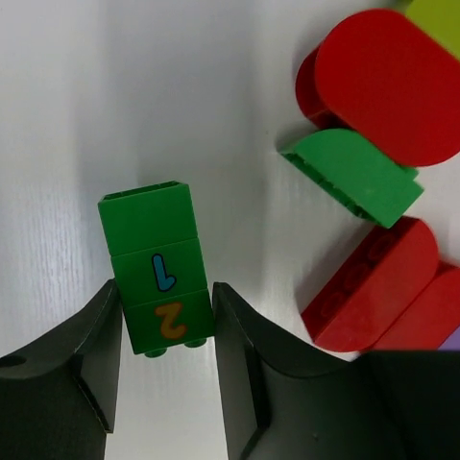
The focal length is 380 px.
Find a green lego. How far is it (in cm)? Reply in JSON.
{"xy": [376, 189], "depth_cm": 13.9}
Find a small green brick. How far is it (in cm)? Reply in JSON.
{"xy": [133, 268], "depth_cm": 13.1}
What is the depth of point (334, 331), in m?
0.151
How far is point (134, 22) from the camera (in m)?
0.163
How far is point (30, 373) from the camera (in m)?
0.062
